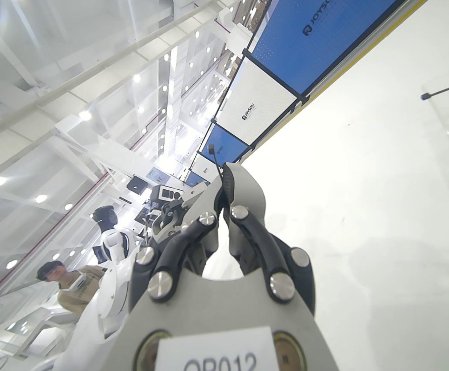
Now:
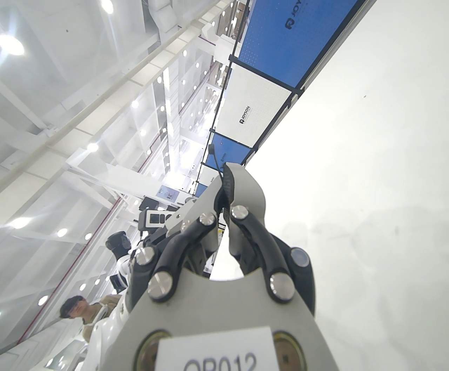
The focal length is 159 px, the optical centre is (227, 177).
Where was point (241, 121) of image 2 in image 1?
[243, 117]
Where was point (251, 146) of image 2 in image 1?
[249, 143]
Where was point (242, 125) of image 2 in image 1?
[244, 121]
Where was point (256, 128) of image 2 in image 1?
[257, 127]
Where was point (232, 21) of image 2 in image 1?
[251, 11]
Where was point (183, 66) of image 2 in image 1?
[193, 47]
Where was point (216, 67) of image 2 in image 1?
[227, 56]
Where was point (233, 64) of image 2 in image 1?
[245, 58]
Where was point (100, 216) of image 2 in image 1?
[83, 188]
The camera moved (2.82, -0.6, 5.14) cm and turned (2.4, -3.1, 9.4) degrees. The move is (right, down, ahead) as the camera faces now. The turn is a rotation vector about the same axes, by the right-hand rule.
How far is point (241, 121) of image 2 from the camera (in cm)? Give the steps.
In image 1: (243, 117)
Lens distortion: small
Corrected for the turn = (243, 117) rotated by (-2.4, 3.1, -9.4) degrees = (242, 122)
Shift in x = 242 − 241 = 1 px, too small to triangulate
Depth ≈ 286.3 cm
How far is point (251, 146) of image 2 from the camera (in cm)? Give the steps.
In image 1: (249, 143)
Lens distortion: small
Corrected for the turn = (249, 143) rotated by (-2.4, 3.1, -9.4) degrees = (252, 146)
Shift in x = 252 − 251 = 1 px, too small to triangulate
Depth ≈ 327.9 cm
